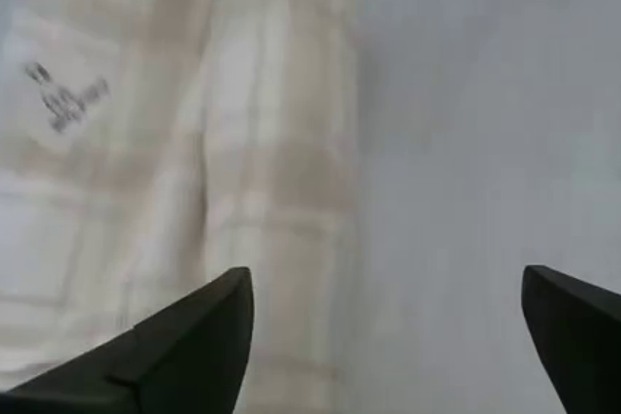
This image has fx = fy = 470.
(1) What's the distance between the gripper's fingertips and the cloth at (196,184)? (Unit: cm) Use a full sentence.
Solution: The straight-line distance between the gripper tips and the cloth is 12.4 cm.
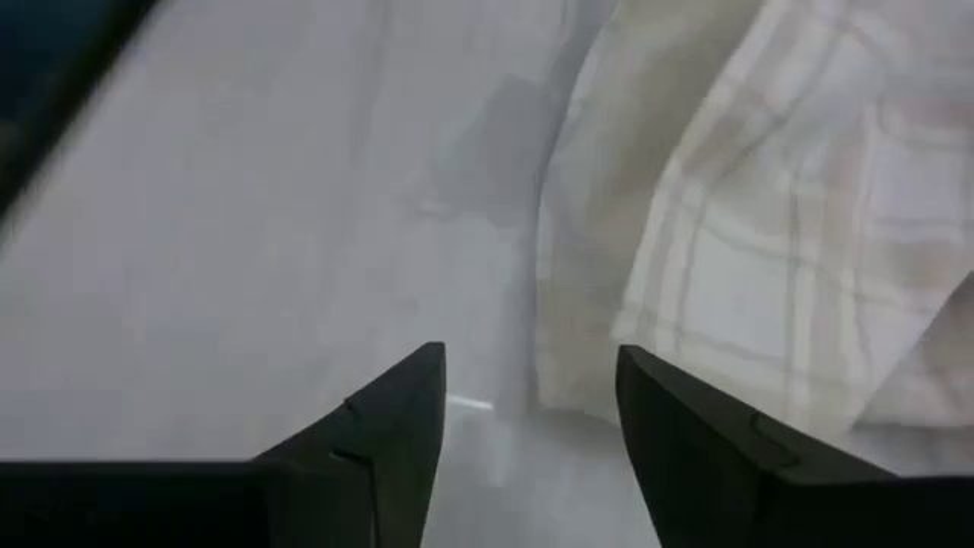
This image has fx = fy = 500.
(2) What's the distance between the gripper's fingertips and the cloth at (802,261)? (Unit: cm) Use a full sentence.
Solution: The straight-line distance between the gripper tips and the cloth at (802,261) is 12.1 cm.
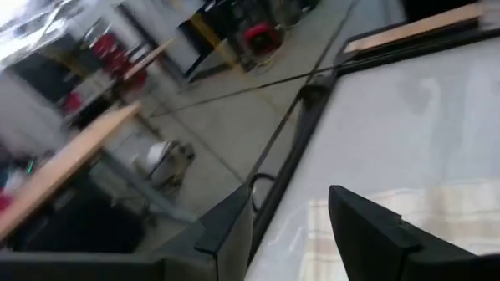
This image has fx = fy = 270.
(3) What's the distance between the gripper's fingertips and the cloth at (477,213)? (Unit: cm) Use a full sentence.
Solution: The straight-line distance between the gripper tips and the cloth at (477,213) is 27.7 cm.
